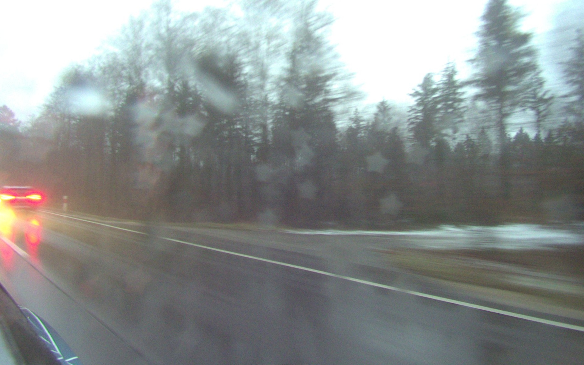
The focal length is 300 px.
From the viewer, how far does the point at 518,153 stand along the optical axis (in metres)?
9.07

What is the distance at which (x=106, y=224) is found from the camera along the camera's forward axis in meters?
12.8

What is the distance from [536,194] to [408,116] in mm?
9762

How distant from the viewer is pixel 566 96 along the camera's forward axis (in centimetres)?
817

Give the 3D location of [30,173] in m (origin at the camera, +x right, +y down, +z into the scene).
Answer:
(-52.26, -1.62, 61.68)

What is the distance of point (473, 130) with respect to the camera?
360 inches

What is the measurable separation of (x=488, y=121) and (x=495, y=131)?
33cm

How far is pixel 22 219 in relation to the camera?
588 inches

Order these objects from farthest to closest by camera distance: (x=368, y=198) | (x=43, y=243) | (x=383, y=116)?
(x=368, y=198), (x=383, y=116), (x=43, y=243)

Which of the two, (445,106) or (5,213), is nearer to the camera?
(445,106)

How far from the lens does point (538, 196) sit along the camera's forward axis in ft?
35.4

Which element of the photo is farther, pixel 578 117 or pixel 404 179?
pixel 404 179

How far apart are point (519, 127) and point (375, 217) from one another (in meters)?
9.29

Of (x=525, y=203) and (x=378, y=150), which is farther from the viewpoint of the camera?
(x=378, y=150)

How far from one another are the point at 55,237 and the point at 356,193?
1450cm

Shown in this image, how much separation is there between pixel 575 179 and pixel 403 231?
9.18m

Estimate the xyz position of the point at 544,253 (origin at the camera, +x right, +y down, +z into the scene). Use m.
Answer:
(8.08, 2.21, 9.57)

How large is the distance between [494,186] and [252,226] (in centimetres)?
938

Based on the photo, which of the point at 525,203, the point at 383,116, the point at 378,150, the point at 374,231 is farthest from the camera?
the point at 378,150

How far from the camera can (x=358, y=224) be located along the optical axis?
16.2 m

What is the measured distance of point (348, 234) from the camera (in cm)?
1416

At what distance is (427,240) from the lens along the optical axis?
13309 millimetres

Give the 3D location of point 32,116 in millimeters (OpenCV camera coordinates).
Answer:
(-53186, -13212, 63278)
